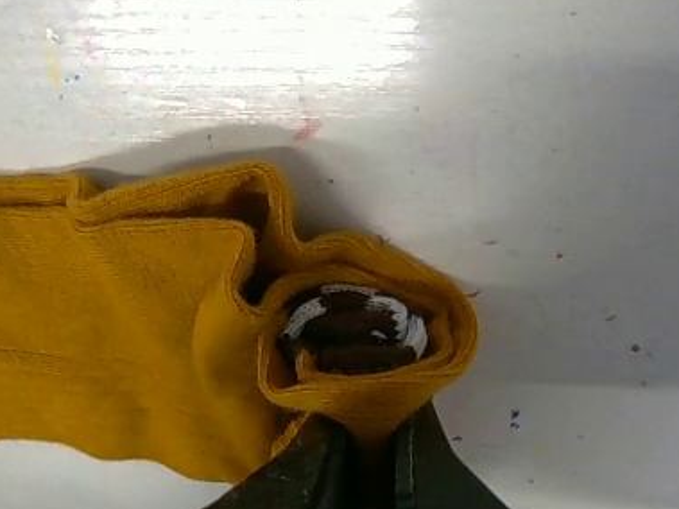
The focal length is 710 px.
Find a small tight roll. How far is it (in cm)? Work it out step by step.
Pixel: (353, 332)
Edge pixels: (281, 332), (424, 325)
Apparent size = √((424 - 281)² + (332 - 325)²) = 143 px
Real size ≈ 2.7 cm
Depth = focal length × real size / apparent size = 710 × 2.7 / 143 = 13.4 cm
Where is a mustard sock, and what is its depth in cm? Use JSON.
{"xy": [34, 319], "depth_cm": 16.2}
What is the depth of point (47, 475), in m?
0.217
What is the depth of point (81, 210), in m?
0.136
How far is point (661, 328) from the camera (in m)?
0.136
